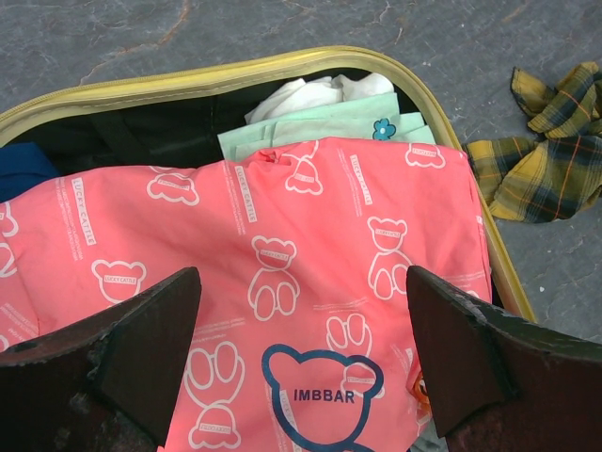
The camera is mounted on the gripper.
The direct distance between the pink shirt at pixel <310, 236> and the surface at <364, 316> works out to 3.0 inches.
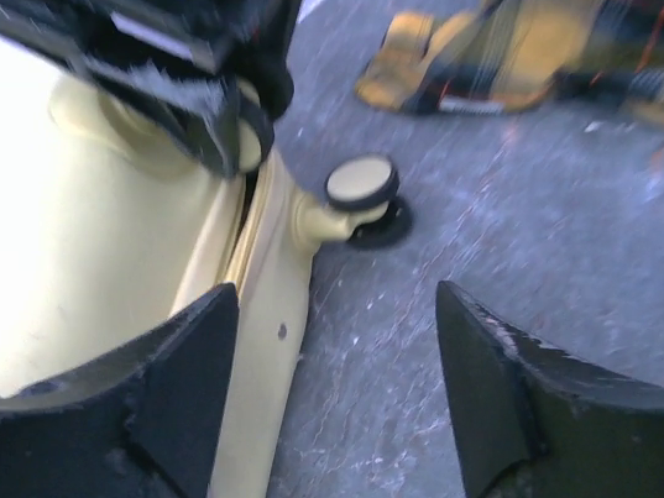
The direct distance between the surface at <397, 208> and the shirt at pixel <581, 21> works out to 7.0 inches.
